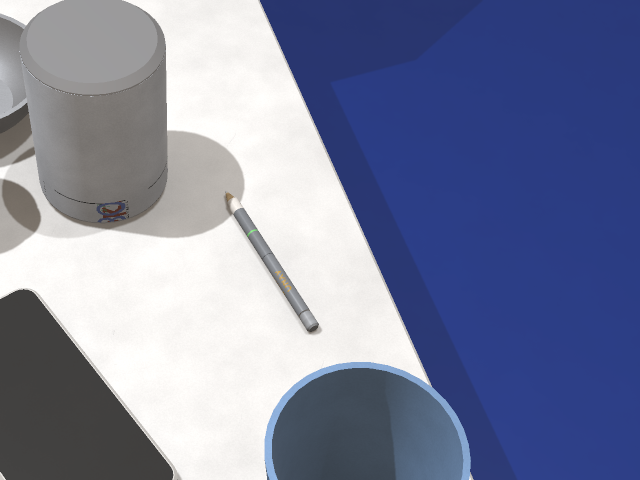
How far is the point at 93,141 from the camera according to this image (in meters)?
0.58

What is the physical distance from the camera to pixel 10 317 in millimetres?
580

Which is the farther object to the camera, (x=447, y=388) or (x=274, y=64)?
(x=447, y=388)

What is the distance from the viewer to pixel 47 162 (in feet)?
1.98

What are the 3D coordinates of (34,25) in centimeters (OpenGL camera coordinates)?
(-14.7, 11.0, -57.0)

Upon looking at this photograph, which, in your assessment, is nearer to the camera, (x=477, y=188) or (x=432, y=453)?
(x=432, y=453)

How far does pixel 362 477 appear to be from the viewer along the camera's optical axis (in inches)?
20.64

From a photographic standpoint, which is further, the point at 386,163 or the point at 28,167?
the point at 386,163

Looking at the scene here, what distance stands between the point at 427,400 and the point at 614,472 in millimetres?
894

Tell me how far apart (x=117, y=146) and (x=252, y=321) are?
11.8 cm

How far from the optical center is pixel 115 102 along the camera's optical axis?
55.8 centimetres

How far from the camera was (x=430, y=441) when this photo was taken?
1.563 ft

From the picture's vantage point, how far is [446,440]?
18.26 inches

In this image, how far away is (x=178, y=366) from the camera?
1.908 ft

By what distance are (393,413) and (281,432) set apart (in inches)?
2.11

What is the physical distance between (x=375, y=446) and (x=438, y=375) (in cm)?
84.9

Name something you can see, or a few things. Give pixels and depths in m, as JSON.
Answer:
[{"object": "can", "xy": [97, 107], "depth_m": 0.557}]

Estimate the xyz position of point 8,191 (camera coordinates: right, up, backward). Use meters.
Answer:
(-0.180, 0.028, -0.642)
